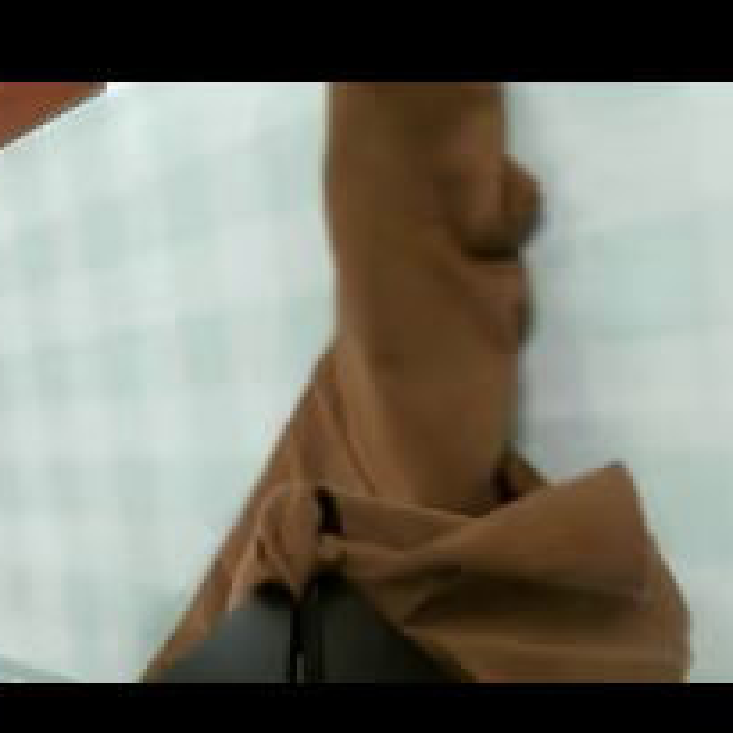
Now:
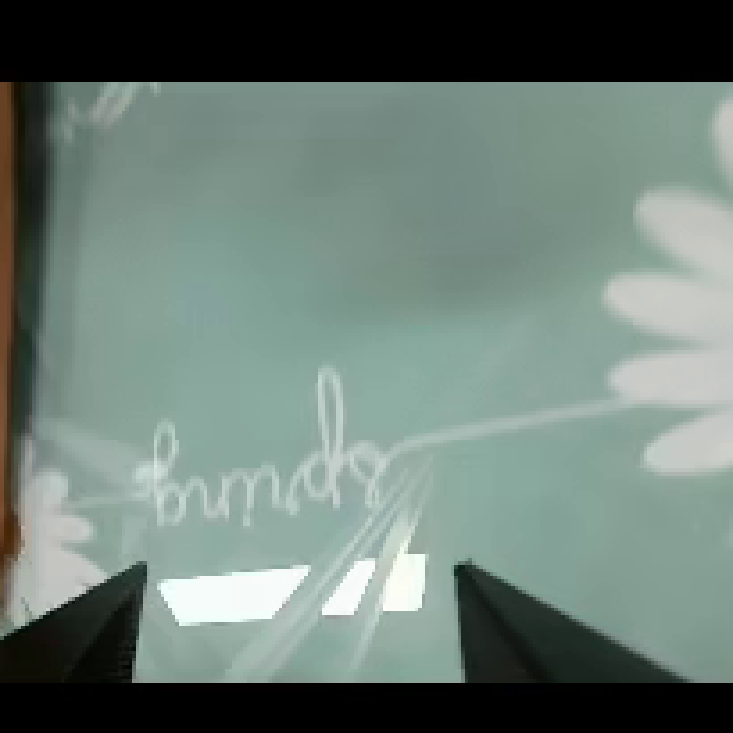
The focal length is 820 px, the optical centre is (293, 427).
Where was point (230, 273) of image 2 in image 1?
out of view
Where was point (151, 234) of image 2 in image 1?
out of view
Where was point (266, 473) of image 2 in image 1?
out of view
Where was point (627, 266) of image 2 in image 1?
out of view
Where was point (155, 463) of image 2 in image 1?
out of view
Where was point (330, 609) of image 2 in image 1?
out of view
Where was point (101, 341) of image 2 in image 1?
out of view
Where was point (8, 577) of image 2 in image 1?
out of view
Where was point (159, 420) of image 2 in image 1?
out of view
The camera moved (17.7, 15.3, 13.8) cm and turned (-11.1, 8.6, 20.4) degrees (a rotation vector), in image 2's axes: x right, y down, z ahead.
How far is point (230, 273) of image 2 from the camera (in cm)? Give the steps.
Same point in image 1: out of view, so can't triangulate
Depth by eye ≈ 23.1 cm
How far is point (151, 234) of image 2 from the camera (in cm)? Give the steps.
Same point in image 1: out of view, so can't triangulate
Depth by eye ≈ 23.7 cm
